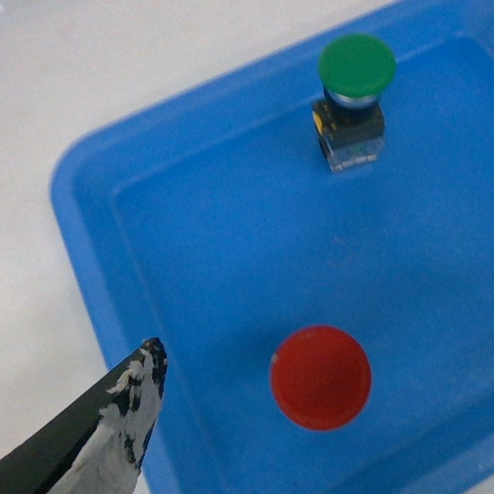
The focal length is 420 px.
tcp to the red button along the approach axis, how far
I need it in centimeters. Answer in JSON. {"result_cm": 3.8}
Determine the axial distance between the fingertips and the shallow blue tray. I need it in centimeters. Answer in JSON. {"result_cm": 15.5}
Estimate the sideways and vertical offset of the red button from the gripper's line of sight. I need it in centimeters. Answer in JSON. Positive means right and up. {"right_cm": -0.1, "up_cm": -5.1}
